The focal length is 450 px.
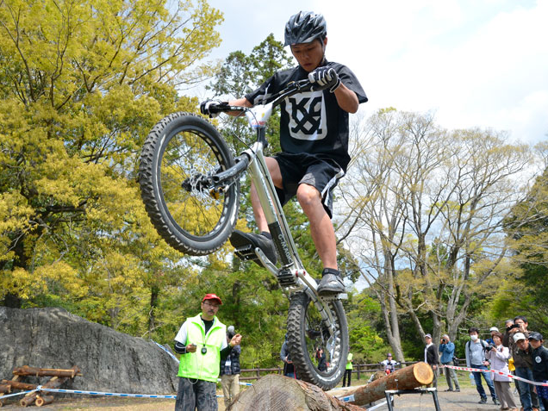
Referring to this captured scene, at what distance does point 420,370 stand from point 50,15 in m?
12.3

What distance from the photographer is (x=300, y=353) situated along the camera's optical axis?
3.33m

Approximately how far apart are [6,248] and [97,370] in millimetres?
4519

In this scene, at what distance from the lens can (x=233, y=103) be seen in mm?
3486

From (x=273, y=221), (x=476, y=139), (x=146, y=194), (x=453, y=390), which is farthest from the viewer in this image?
(x=476, y=139)

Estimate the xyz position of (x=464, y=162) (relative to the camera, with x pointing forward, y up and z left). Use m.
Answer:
(23.48, 2.21, -9.77)

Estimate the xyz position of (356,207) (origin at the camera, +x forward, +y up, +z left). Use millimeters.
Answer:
(24145, -91, -4362)

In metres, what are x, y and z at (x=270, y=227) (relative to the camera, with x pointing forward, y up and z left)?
(3.42, -0.17, 0.02)

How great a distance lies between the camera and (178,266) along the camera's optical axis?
16774mm

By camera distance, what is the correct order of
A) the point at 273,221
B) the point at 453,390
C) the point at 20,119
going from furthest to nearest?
the point at 453,390 → the point at 20,119 → the point at 273,221

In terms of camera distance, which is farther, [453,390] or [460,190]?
[460,190]

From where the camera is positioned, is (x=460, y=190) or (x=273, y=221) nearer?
(x=273, y=221)

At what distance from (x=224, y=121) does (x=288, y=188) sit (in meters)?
8.50

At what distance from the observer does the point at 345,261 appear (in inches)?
1039

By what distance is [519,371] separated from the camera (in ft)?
27.6

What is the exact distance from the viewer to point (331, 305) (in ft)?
12.9

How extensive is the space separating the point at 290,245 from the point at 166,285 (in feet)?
56.1

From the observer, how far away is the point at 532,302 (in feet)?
92.5

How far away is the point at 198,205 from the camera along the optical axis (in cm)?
339

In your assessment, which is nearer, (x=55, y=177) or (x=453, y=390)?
(x=55, y=177)

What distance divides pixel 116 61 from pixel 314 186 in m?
11.7

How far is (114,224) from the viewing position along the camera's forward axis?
12347 mm

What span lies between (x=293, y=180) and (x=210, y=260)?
1230cm
